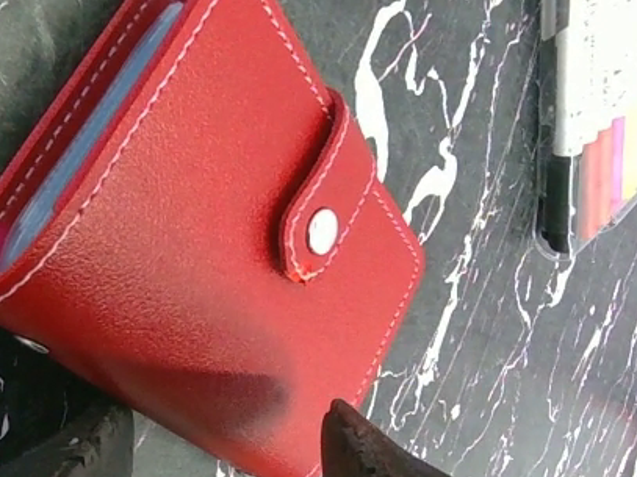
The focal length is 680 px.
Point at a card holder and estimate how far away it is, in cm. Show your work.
Position in the image: (191, 227)
Edge pixels: (116, 396), (315, 71)
Apparent size = √((315 - 116)² + (396 - 71)²) = 381 px
Physical size ≈ 7.4 cm
Depth = focal length × physical size / apparent size = 680 × 7.4 / 381 = 13.2 cm
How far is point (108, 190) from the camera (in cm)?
10.7
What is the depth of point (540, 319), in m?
0.307
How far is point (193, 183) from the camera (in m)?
0.119
